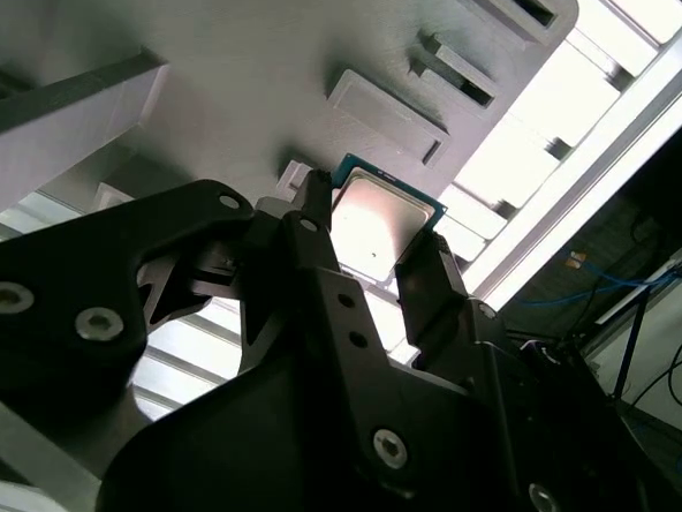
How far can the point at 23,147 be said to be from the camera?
4.73 inches

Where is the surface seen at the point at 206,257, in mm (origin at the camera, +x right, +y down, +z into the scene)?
(-31, 0, 107)

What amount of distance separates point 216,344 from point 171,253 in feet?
0.703

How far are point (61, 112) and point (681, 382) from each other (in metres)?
1.614

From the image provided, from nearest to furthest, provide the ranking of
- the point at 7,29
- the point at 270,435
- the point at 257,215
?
the point at 270,435
the point at 257,215
the point at 7,29

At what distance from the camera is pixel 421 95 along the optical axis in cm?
20.9

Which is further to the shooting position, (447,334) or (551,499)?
(447,334)

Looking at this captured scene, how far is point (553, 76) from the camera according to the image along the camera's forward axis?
211mm

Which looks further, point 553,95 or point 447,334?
point 553,95

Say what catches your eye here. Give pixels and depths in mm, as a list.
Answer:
- grey moulded plate (273, 61): 202 mm
- cpu (376, 225): 152 mm

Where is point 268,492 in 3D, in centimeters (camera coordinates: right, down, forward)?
(-0.9, 3.1, 5.9)

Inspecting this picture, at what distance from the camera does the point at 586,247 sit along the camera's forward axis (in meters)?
1.248

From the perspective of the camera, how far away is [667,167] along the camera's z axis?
3.566ft

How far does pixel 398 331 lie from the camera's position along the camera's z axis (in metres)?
0.290

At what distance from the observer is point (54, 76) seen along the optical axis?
0.674 feet

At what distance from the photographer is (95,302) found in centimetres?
7.0

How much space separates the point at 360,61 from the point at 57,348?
0.583 ft

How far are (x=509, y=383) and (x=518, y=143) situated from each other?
169 mm
